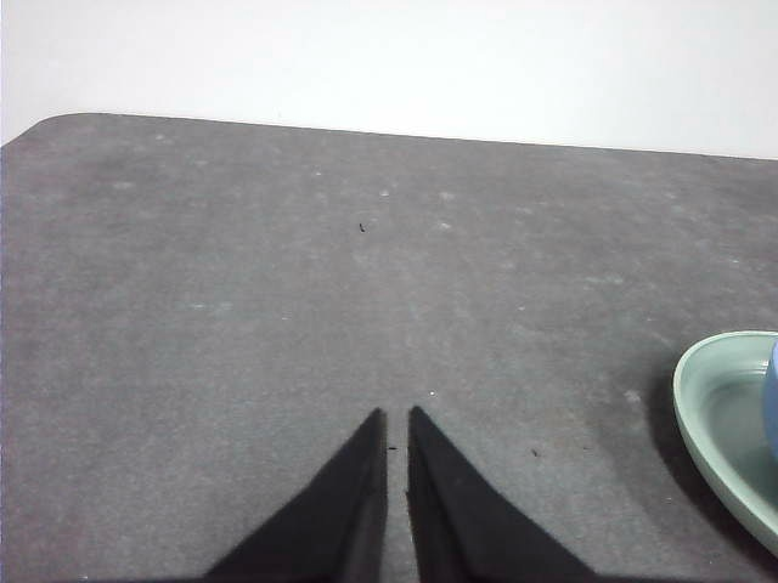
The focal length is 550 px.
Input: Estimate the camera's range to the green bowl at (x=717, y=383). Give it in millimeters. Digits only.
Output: 343
